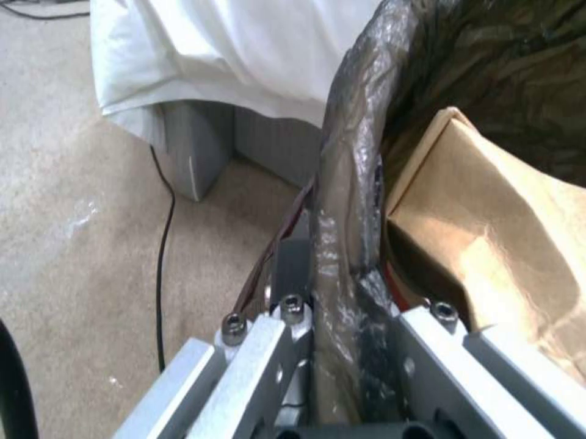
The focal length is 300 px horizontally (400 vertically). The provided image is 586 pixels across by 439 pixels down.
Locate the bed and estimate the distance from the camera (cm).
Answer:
(232, 55), 34.5 cm

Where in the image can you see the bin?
(348, 171)

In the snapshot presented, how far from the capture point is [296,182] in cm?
61.8

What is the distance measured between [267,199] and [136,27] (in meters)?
0.318

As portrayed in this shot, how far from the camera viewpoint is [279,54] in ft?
1.073

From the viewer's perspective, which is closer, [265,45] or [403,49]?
[403,49]

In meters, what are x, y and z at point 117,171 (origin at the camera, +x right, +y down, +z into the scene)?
(-0.331, -0.073, 0.571)

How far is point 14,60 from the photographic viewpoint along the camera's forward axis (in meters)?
0.706

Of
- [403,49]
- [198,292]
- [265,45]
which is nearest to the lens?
[403,49]

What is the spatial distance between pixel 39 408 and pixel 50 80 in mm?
587

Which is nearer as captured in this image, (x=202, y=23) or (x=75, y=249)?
(x=202, y=23)

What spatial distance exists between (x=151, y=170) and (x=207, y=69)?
0.951 ft

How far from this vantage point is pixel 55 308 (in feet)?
1.368

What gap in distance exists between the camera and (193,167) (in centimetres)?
50.6

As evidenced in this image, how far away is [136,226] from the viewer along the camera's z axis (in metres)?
0.512

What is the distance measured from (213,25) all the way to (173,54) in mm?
58

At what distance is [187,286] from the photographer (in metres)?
0.468

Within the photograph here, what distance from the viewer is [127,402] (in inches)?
14.58

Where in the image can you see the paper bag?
(488, 244)

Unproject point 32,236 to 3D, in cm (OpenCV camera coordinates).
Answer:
(-40.7, 1.8, 46.9)
